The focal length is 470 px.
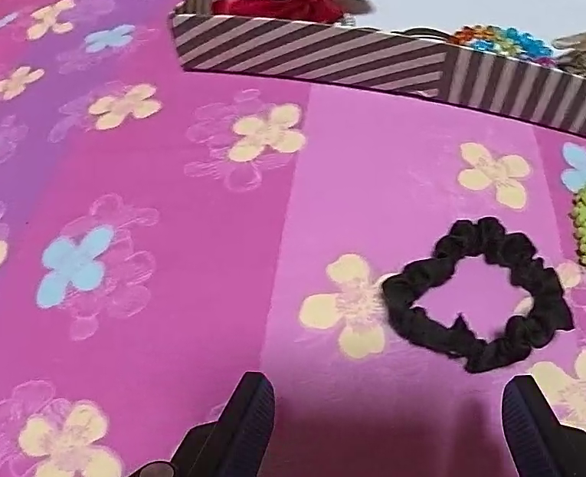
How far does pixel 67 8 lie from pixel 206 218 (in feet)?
0.858

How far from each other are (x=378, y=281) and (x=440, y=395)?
1.89 inches

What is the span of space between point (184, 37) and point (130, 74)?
0.159 ft

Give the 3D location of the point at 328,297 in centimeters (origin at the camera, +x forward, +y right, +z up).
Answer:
(17.0, 1.3, -2.1)

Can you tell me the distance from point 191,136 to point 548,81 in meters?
0.173

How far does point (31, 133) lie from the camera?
244mm

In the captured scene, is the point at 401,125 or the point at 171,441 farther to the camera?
the point at 401,125

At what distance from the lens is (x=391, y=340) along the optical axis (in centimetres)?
15.8

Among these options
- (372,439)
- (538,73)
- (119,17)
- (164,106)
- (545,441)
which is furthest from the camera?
(119,17)

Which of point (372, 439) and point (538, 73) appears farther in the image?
point (538, 73)

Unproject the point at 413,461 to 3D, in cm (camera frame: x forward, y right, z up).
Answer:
(13.3, 3.6, -7.0)

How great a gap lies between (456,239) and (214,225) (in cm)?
9.6

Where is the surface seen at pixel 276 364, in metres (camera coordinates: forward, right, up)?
(0.157, -0.006, -0.043)

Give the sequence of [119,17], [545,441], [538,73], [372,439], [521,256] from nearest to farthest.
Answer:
[545,441] → [372,439] → [521,256] → [538,73] → [119,17]

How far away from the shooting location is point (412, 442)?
0.449 feet

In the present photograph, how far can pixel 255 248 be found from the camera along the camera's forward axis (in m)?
0.185

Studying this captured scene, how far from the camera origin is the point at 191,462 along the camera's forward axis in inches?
3.30

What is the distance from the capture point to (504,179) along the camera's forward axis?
19.6 centimetres

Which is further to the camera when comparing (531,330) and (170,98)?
(170,98)

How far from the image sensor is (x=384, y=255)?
0.178 meters

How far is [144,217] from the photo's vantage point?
19.9 centimetres

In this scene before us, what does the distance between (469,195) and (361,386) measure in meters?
0.096

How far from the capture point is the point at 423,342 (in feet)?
0.497
